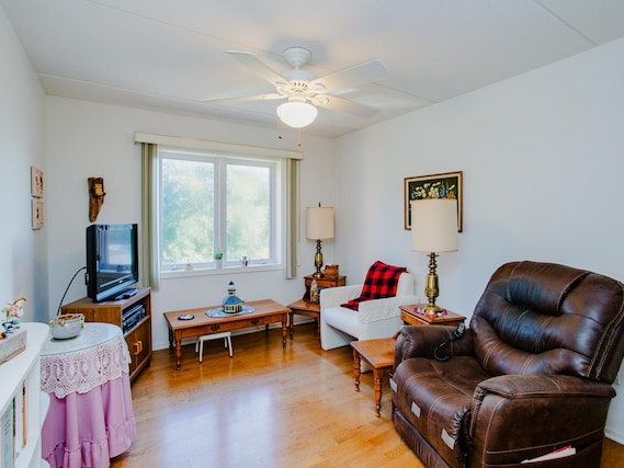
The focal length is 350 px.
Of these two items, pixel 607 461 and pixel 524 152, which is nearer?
pixel 607 461

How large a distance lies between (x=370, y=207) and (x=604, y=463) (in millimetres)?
2971

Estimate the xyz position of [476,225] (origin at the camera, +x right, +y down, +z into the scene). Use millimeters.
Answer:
(1431, -76, 2964)

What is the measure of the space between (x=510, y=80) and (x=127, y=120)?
11.5 ft

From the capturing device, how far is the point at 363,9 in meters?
1.84

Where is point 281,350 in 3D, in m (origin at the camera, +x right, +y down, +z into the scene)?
(-0.32, 1.23, 3.70)

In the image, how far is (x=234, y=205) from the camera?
13.8 ft

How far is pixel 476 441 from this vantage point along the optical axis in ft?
5.16

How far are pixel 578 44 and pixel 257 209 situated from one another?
133 inches

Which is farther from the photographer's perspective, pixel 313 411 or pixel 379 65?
pixel 313 411

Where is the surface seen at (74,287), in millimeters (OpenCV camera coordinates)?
(-2223, 504, 3351)

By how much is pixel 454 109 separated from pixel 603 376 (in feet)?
7.76

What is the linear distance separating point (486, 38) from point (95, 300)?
3294mm

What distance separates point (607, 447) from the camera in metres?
2.07

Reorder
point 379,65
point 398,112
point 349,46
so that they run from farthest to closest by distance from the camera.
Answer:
1. point 398,112
2. point 349,46
3. point 379,65

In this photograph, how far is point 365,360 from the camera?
2573 mm

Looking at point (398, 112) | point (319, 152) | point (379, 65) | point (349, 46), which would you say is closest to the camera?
point (379, 65)

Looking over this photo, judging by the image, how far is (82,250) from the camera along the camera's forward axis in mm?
3396

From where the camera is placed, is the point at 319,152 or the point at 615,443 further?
the point at 319,152

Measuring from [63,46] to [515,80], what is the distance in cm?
322

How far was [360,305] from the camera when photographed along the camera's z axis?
3.12 m

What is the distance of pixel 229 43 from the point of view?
223 centimetres

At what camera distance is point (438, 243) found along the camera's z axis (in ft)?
8.71
